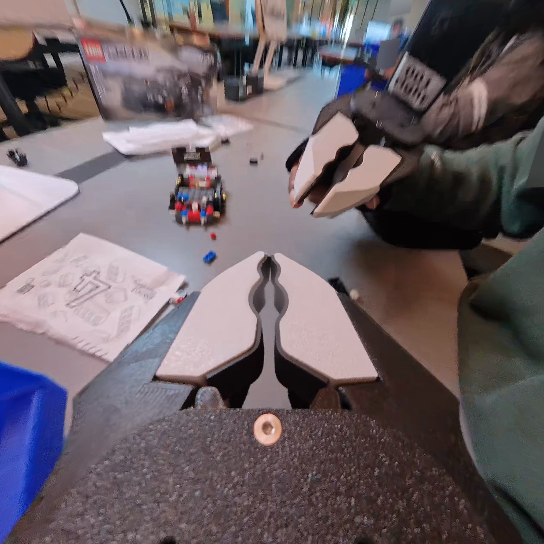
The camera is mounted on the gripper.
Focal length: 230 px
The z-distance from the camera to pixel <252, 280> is 10.1 centimetres.
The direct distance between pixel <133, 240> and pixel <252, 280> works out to 23.8 centimetres.
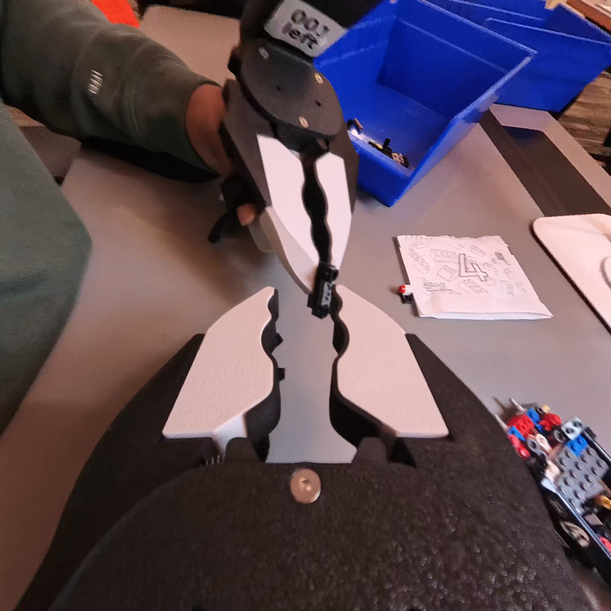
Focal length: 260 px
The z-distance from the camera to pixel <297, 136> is 16.2 centimetres.
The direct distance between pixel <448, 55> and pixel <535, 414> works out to 48.6 centimetres.
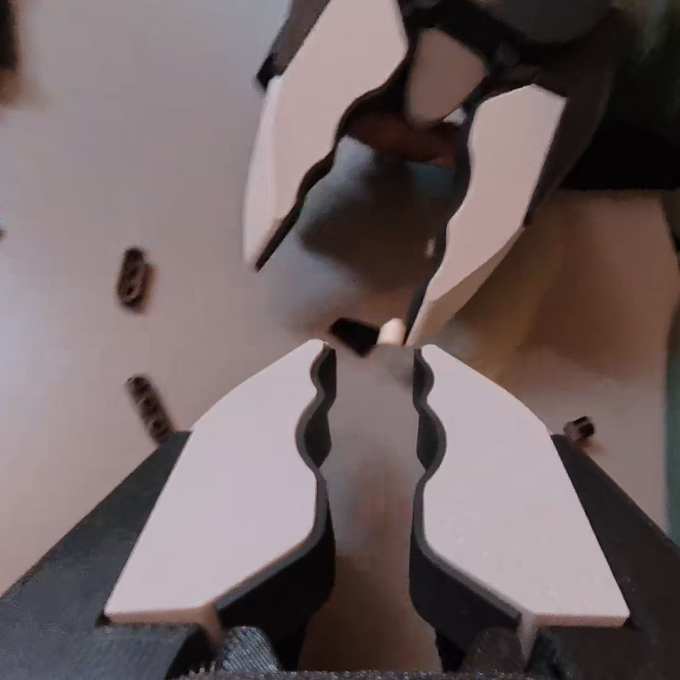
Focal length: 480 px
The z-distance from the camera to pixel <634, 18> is 23.9 centimetres.
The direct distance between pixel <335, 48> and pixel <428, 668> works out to 18.8 centimetres.
